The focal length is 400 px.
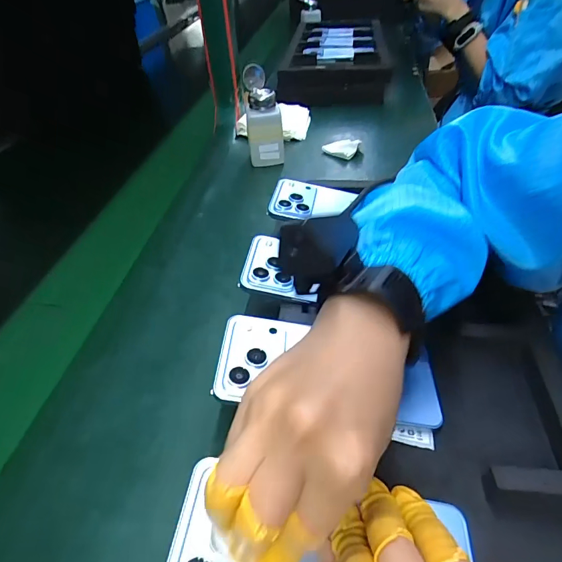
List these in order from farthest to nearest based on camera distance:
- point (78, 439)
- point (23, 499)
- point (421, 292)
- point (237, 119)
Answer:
point (237, 119) → point (78, 439) → point (23, 499) → point (421, 292)

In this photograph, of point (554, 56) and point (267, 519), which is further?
point (554, 56)

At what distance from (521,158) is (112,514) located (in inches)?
14.37

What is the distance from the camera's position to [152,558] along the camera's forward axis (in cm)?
24.9

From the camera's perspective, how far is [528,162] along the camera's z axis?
0.265 meters

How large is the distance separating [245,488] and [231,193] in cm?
45.9

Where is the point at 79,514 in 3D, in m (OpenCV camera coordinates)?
(-0.136, 0.158, 0.271)

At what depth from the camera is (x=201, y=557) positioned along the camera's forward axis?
0.204m

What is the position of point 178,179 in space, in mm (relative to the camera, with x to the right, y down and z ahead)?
(-148, -147, 582)

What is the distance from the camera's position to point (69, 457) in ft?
0.976

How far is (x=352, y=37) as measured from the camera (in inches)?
36.81

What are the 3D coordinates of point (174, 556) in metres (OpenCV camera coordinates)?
(-0.055, 0.141, 0.205)

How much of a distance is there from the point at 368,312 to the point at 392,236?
0.067 meters

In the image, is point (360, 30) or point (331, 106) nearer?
point (331, 106)

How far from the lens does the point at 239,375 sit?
28.5 cm

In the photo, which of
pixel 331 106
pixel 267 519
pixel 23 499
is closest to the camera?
pixel 267 519

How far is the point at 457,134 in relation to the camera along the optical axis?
29.6 cm

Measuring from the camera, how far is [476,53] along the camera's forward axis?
2.703 ft

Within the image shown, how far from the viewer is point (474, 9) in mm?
765

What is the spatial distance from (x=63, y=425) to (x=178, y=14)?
2387 mm

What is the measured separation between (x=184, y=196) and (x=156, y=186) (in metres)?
0.040

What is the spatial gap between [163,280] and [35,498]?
0.712 feet

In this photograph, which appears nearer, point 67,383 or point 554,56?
point 67,383
